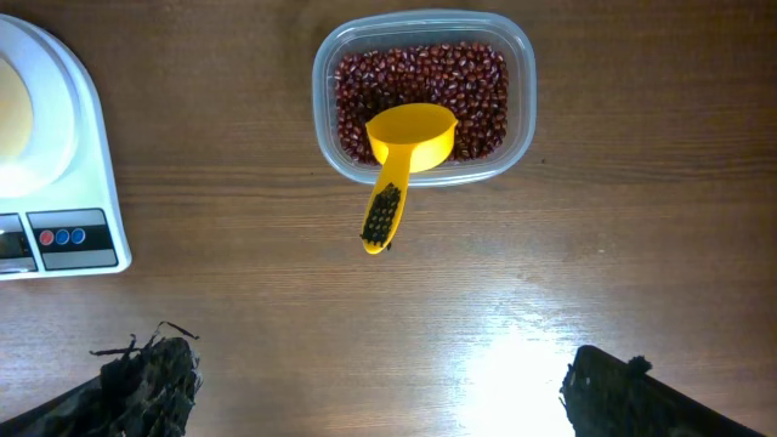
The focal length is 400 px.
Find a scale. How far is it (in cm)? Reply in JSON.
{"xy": [63, 238], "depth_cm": 34.9}
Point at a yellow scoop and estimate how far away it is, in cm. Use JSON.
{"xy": [410, 131], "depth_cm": 28.1}
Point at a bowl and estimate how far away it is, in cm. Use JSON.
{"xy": [430, 26], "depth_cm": 27.8}
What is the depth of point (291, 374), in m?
0.395
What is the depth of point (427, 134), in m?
0.275
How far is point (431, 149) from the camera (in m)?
0.270
